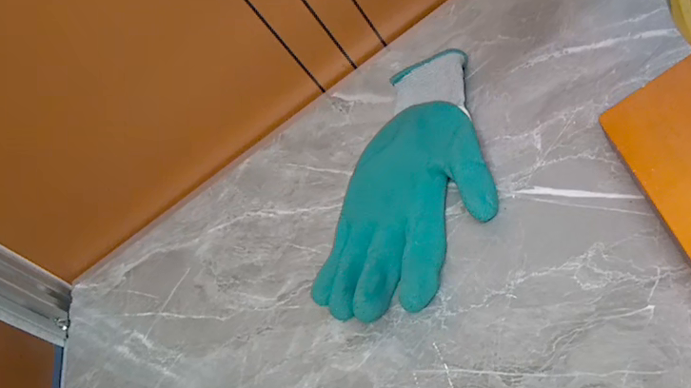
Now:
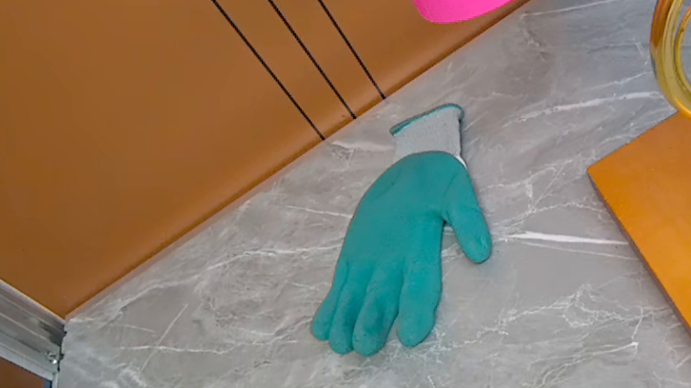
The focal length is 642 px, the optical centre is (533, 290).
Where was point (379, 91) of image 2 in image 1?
[379, 38]
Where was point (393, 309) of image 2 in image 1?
[395, 272]
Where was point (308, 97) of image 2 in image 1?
[306, 47]
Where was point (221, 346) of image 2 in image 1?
[223, 312]
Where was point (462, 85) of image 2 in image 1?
[465, 28]
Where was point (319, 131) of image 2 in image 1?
[318, 83]
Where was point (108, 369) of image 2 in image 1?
[117, 334]
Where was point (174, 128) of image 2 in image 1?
[167, 85]
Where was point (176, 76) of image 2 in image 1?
[165, 28]
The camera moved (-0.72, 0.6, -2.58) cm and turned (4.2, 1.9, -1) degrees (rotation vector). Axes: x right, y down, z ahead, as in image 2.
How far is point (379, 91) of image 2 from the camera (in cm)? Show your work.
Same point in image 1: (379, 38)
Lens distortion: small, but non-square pixels can throw off triangulation
Depth by eye ≈ 64.4 cm
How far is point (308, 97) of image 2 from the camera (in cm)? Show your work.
Same point in image 1: (306, 47)
Lens distortion: small, but non-square pixels can throw off triangulation
Depth by eye ≈ 62.1 cm
